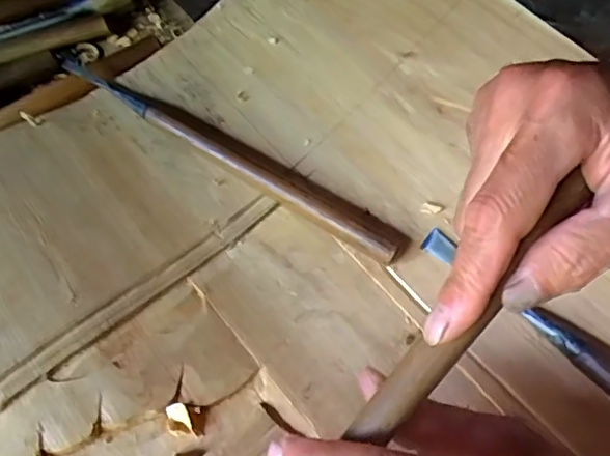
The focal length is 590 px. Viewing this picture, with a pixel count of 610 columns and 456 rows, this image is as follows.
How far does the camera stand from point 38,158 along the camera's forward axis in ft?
1.12

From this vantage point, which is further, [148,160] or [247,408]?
[148,160]

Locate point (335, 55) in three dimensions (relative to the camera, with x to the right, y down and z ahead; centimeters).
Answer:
(1.9, -10.9, 37.4)

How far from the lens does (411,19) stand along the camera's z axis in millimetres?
373

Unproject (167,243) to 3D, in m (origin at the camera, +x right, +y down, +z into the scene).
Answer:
(-0.074, 0.008, 0.320)

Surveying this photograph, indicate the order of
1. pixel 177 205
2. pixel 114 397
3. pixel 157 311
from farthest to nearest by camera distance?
1. pixel 177 205
2. pixel 157 311
3. pixel 114 397

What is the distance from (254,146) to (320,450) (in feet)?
0.65

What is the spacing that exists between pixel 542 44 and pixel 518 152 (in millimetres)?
186

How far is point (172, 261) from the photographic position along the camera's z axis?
0.32 meters

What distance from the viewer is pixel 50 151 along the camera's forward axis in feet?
1.13

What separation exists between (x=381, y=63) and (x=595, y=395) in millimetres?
222

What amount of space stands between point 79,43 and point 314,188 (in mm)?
231

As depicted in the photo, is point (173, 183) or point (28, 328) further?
point (173, 183)

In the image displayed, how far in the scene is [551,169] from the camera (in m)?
0.20

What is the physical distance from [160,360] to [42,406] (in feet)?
0.18

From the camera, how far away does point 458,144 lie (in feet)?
1.13

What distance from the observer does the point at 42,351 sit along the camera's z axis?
0.27 m

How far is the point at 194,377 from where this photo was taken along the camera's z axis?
0.923 feet

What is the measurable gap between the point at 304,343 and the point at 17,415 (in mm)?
135

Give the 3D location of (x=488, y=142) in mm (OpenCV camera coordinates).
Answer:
(72, -34, 234)

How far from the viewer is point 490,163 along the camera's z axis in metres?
0.23

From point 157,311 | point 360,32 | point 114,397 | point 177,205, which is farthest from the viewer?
point 360,32

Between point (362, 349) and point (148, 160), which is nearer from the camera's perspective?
point (362, 349)
